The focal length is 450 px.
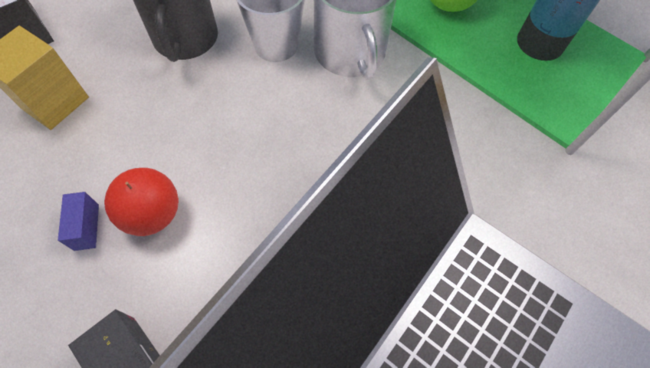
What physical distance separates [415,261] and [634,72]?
0.40 m

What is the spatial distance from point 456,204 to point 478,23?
287mm

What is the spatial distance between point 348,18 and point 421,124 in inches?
7.17

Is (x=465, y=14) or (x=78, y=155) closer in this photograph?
(x=78, y=155)

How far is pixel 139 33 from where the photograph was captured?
0.58m

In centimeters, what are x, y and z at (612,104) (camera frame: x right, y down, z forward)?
(27.6, -7.6, 43.2)

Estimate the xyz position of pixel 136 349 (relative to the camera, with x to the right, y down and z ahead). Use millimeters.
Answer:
(-154, 136, 368)

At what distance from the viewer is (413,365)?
0.40 metres

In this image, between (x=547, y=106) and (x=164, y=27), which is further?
(x=547, y=106)

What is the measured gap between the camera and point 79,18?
0.59 metres

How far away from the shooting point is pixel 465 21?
58.8cm

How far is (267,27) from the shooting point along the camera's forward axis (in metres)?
0.50

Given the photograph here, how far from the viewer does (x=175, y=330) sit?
419 millimetres

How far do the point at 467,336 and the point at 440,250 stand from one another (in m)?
0.08

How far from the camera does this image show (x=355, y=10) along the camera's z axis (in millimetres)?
572

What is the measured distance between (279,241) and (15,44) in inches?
15.04

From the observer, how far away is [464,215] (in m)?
0.45

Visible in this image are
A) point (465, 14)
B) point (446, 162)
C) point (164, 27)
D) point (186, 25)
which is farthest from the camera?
point (465, 14)

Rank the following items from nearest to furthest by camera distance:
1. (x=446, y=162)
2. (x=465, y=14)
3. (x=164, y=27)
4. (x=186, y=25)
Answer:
1. (x=446, y=162)
2. (x=164, y=27)
3. (x=186, y=25)
4. (x=465, y=14)

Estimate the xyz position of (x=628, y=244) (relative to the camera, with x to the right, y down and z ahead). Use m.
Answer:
(0.313, 0.063, 0.465)

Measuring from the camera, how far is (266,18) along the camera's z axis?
48.3cm

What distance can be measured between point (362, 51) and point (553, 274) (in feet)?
1.01
